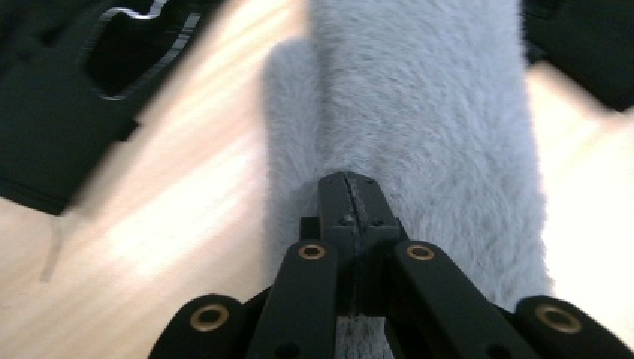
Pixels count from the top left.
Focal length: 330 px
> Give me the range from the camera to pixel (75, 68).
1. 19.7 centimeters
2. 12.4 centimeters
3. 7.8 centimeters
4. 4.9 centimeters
2.
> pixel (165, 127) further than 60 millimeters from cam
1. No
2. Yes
2.
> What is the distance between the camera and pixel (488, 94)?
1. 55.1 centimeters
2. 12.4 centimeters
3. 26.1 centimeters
2.
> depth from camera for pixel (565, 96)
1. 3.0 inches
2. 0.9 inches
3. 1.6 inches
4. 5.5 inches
4.
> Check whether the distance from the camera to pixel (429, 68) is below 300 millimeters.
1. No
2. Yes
2.
